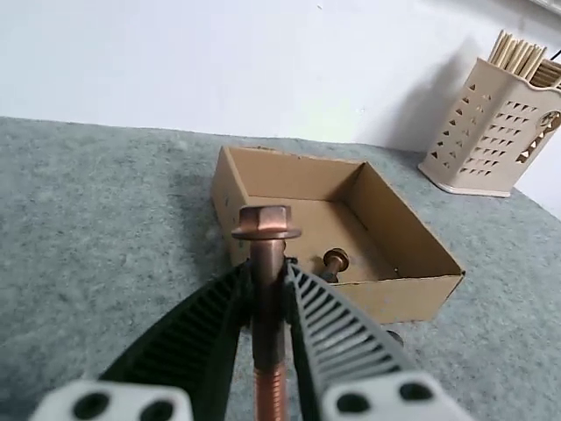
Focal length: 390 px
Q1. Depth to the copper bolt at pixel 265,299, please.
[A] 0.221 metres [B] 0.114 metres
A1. B

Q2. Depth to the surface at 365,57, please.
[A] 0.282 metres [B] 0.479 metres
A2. B

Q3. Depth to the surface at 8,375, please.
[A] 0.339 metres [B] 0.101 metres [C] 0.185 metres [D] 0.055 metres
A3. C

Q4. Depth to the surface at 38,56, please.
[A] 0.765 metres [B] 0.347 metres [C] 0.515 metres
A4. B

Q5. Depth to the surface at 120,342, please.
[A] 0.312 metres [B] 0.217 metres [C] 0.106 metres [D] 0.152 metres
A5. B

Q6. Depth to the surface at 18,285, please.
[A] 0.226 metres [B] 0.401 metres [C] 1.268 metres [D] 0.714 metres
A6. A

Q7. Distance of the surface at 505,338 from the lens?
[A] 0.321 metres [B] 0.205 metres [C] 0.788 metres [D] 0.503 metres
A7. A

